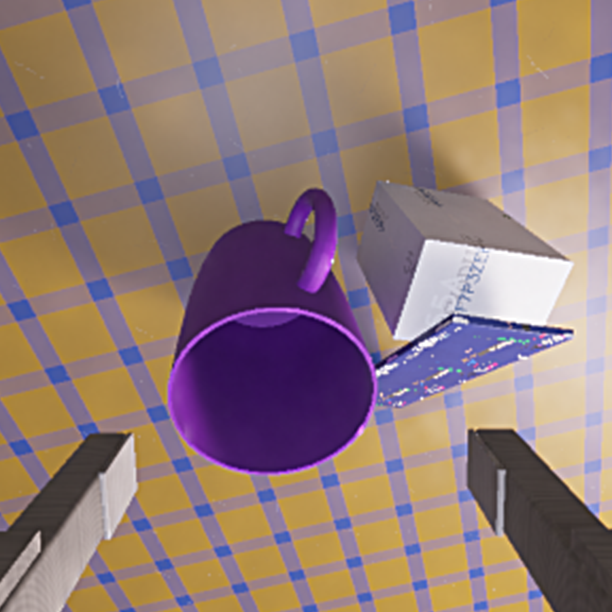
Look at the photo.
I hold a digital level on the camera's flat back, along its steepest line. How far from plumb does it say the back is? 60°.
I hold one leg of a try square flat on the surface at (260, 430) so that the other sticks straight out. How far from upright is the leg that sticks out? 89°.
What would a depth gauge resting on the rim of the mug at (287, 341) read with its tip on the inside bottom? 12 cm.
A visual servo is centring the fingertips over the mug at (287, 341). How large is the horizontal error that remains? 3 cm.
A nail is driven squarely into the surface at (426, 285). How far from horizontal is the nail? 89°.
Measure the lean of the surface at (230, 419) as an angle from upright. 1°.
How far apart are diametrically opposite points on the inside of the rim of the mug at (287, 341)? 9 cm.
